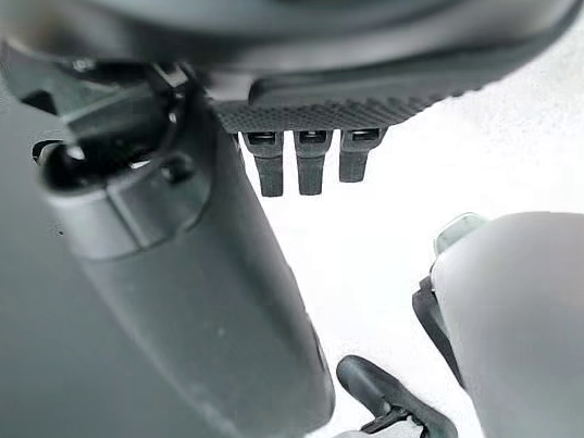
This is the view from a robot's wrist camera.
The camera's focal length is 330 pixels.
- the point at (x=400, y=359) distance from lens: 0.523 m.
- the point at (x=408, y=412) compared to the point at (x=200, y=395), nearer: The point at (x=200, y=395).
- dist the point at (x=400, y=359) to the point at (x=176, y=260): 0.550 m.
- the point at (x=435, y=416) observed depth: 0.491 m.
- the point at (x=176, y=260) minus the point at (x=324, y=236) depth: -0.535 m.
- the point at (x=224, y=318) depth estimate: 0.060 m.
